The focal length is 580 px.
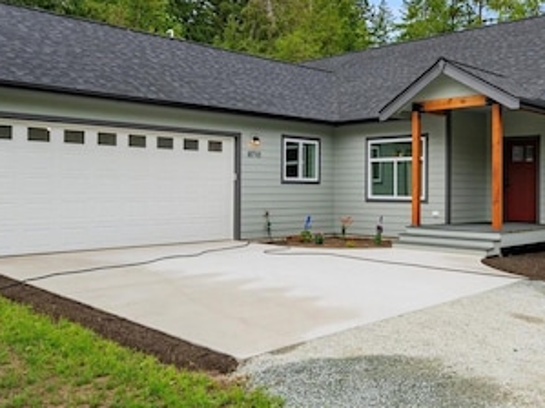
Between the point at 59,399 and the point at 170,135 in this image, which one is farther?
the point at 170,135

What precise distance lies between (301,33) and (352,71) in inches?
437

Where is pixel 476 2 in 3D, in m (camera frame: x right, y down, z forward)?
(9.08, -8.97, 24.54)

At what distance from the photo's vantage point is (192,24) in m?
34.1

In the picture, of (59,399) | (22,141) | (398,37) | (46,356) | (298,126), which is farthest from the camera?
(398,37)

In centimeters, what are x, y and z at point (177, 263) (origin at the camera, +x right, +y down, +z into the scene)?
(-140, 89, 924)

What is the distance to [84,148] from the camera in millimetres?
10450

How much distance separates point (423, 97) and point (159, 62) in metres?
5.61

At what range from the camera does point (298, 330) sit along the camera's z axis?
5.43 meters

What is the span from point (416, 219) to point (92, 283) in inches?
255

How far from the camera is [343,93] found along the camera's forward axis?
1484 centimetres

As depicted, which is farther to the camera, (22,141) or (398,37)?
(398,37)

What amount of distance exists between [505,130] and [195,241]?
22.1 feet

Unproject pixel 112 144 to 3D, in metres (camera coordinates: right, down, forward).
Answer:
(-2.76, -1.06, 10.74)

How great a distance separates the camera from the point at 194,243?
11765mm

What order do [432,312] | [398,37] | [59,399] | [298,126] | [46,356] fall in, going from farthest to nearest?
[398,37] > [298,126] > [432,312] > [46,356] > [59,399]

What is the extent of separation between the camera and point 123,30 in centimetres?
1331

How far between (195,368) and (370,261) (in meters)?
5.44

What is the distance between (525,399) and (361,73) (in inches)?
510

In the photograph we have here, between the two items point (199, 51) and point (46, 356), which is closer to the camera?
point (46, 356)

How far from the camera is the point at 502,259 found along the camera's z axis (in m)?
9.19

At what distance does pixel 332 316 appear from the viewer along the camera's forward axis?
19.4 ft

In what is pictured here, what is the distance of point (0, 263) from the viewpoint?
9.24 meters
